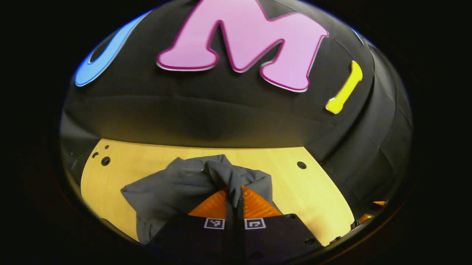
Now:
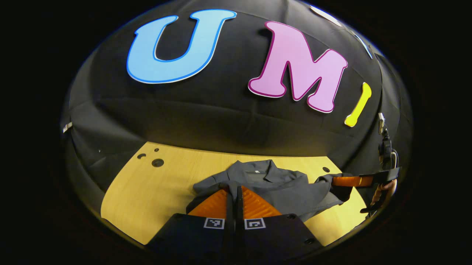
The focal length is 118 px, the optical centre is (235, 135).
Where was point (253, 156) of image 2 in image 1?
[205, 149]
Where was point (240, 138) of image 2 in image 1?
[176, 129]
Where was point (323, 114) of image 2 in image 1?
[293, 93]
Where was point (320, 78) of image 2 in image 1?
[281, 40]
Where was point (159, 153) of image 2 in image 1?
[108, 150]
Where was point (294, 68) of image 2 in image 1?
[231, 27]
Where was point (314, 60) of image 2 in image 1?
[269, 18]
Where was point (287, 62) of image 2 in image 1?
[219, 21]
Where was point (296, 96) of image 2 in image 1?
[239, 65]
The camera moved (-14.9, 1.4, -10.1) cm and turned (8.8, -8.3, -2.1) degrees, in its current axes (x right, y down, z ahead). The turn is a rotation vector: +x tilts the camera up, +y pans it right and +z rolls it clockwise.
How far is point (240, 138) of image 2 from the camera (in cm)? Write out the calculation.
Match in image 1: (176, 129)
Lens distortion: too large to triangulate
Depth ≈ 44.6 cm
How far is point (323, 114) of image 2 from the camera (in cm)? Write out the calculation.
Match in image 1: (293, 93)
Lens distortion: too large to triangulate
Depth ≈ 36.7 cm
